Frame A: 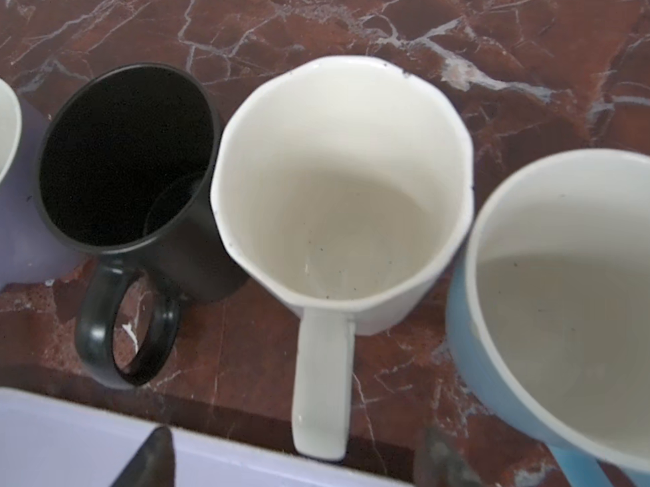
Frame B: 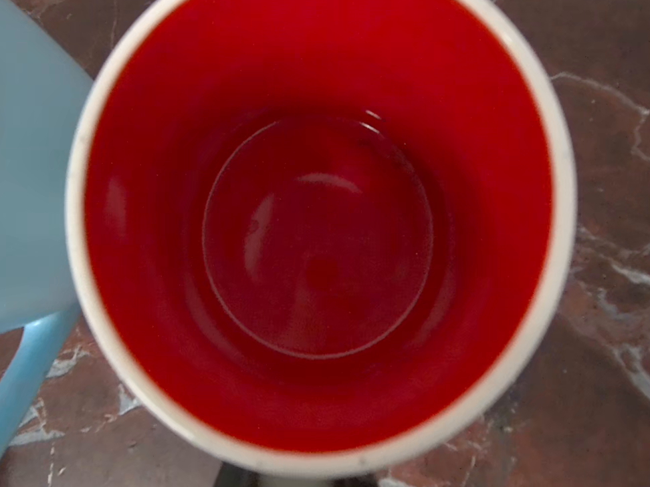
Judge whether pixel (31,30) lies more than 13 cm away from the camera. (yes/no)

no

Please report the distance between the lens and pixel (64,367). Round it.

16 cm

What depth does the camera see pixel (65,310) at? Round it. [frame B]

14 cm

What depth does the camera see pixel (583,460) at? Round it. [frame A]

19 cm

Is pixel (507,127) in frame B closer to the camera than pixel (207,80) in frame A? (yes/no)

yes

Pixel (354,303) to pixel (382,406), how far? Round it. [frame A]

11 cm

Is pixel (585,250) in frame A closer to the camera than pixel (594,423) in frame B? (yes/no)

no

